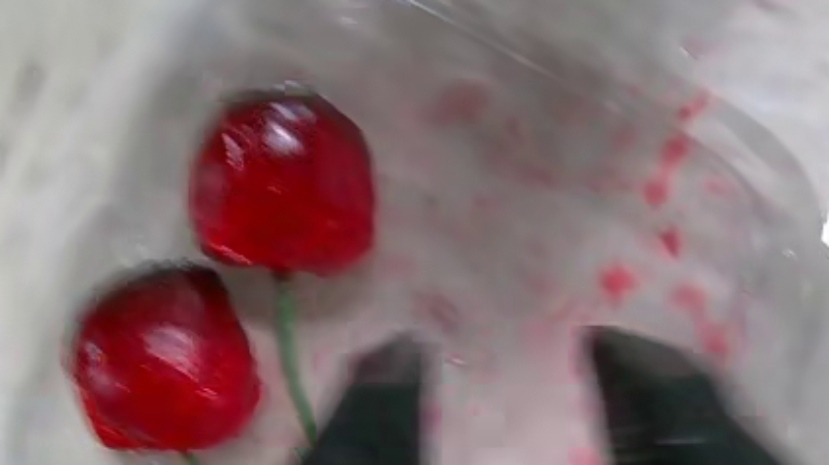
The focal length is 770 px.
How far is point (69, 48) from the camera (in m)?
0.125
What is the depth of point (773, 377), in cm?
14.4
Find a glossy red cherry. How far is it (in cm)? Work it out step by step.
Position in the image: (164, 373)
Endpoints: (129, 278), (194, 449)
Size in the image = sqrt((194 - 129)^2 + (449 - 278)^2) = 183 px
Physical size ≈ 2.8 cm
Distance = focal length * physical size / size in the image = 770 * 2.8 / 183 = 11.8 cm
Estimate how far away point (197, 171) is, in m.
0.118
